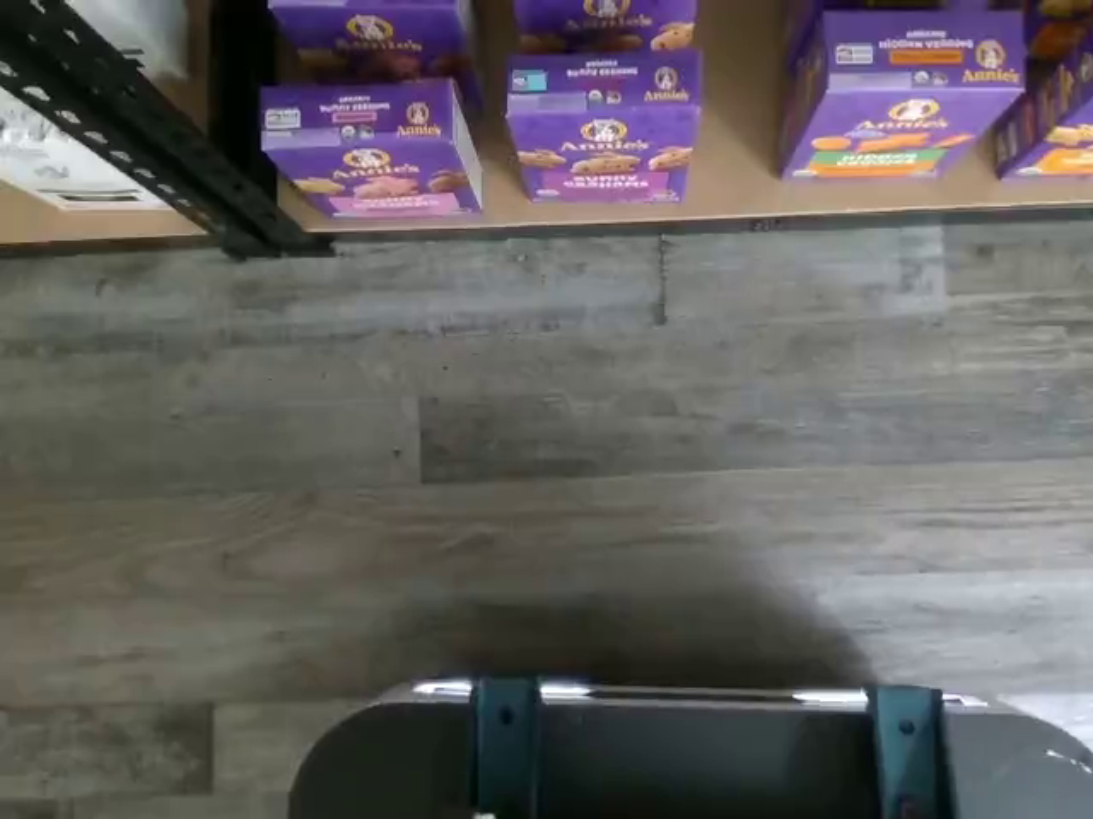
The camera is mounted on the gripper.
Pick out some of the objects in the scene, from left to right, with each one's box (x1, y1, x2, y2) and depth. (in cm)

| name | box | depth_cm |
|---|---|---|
| white plastic package | [0, 89, 169, 212] | 82.2 |
| purple snack box | [261, 80, 482, 218] | 75.5 |
| purple snack box | [270, 0, 482, 107] | 79.7 |
| purple snack box | [507, 51, 702, 203] | 75.4 |
| purple snack box | [782, 10, 1026, 179] | 73.3 |
| purple snack box | [996, 36, 1093, 179] | 81.2 |

